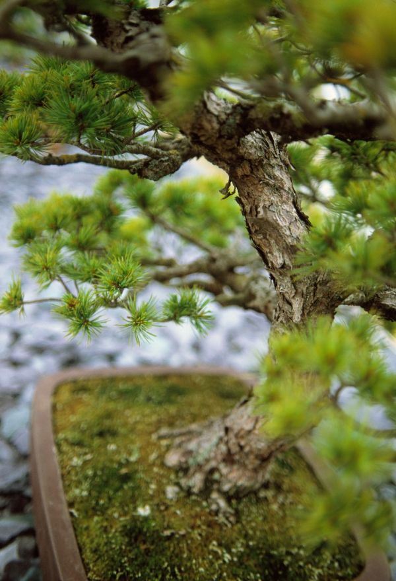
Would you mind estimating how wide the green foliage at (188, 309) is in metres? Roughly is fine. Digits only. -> 0.05
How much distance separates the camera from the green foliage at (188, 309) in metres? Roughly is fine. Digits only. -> 0.55
